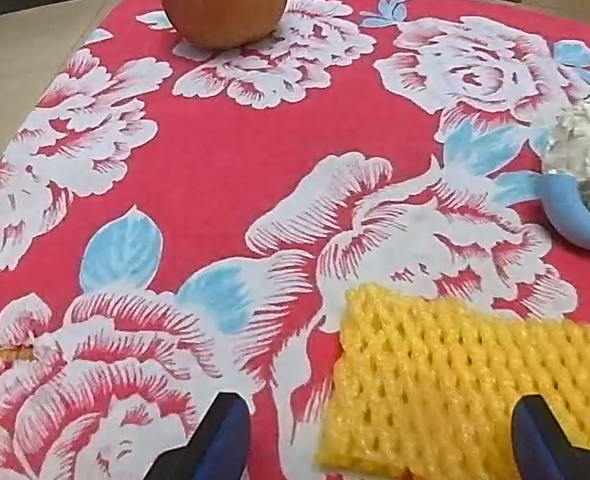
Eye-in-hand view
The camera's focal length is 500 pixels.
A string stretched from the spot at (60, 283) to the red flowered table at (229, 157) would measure 86 millimetres.
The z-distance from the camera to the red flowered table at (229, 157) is 210 millimetres.
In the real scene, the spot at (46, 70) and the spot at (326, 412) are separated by 1508 millimetres, point to point.
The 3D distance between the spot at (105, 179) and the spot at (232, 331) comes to 94 millimetres.
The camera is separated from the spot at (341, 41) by 276 millimetres.
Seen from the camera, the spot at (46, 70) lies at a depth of 1313 millimetres.
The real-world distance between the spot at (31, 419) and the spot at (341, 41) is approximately 245 millimetres.
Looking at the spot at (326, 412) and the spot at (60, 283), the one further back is the spot at (60, 283).
